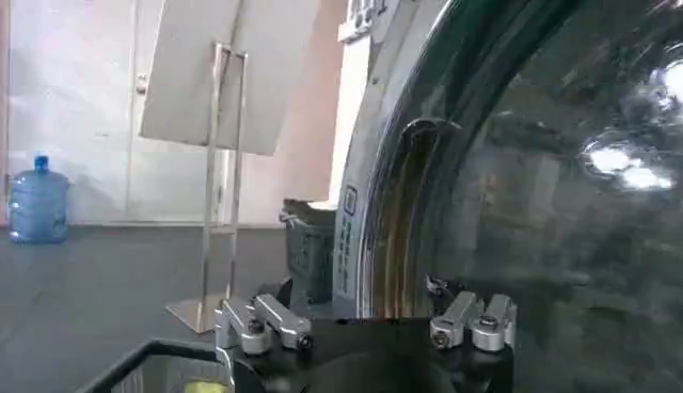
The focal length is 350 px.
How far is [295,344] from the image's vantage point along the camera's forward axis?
0.13 metres
